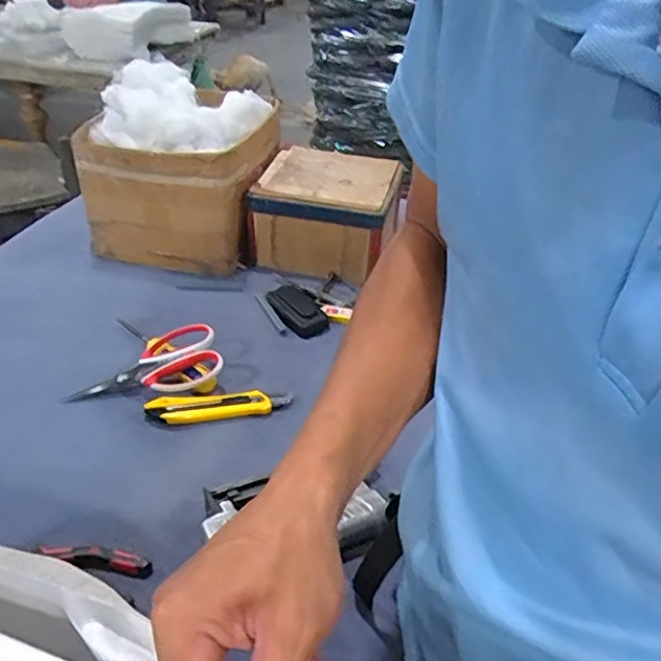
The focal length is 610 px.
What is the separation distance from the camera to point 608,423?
0.755ft

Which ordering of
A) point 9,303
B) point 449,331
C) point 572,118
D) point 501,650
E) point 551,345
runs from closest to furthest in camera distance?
point 572,118 < point 551,345 < point 501,650 < point 449,331 < point 9,303

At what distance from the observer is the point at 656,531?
22.0 cm

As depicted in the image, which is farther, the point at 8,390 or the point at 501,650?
the point at 8,390

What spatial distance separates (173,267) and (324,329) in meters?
0.285

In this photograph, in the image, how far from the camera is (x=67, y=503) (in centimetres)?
59.2

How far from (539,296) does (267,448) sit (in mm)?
460

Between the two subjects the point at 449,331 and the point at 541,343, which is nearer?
the point at 541,343

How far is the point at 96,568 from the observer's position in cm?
52.9

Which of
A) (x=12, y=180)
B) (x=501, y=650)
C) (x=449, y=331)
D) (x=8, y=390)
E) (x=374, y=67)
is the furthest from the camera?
(x=374, y=67)

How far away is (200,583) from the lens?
0.835ft

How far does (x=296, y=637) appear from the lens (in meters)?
0.246

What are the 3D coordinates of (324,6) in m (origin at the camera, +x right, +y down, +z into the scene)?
(-0.019, -1.084, 2.049)

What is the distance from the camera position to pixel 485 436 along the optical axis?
0.311 meters

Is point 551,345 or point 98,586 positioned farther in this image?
point 98,586

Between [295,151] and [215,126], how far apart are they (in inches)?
6.17

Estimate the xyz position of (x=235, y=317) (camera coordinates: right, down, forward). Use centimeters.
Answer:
(-13.4, -1.9, 86.6)

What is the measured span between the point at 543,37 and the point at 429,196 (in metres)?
0.182

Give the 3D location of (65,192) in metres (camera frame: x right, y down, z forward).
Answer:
(-0.902, -0.468, 2.083)

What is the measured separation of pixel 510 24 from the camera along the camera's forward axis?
235 mm

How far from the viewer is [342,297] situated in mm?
913

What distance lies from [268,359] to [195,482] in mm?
227

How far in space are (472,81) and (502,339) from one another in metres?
0.116
